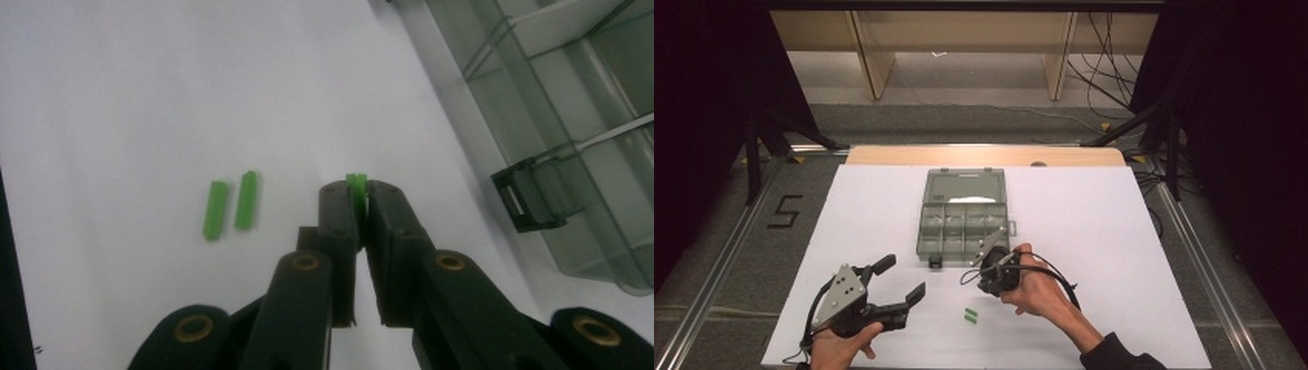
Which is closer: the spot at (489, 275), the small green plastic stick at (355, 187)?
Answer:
The small green plastic stick at (355, 187)
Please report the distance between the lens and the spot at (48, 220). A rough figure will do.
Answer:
Approximately 15 cm
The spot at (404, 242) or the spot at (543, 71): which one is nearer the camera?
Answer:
The spot at (404, 242)
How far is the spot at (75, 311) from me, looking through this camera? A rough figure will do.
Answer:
Approximately 14 cm
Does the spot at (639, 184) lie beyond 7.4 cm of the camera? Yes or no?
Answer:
Yes
